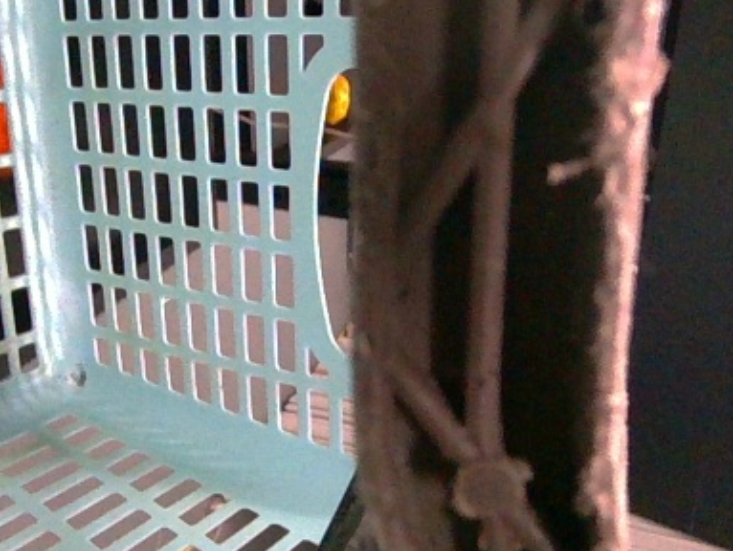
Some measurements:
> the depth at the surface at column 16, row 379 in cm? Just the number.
36.1
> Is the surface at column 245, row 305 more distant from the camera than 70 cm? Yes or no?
no
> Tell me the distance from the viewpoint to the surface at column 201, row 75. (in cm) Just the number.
29.5
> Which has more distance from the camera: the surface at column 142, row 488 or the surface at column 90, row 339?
surface at column 90, row 339
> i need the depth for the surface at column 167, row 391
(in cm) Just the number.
35.8
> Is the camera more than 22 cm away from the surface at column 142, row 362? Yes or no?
yes
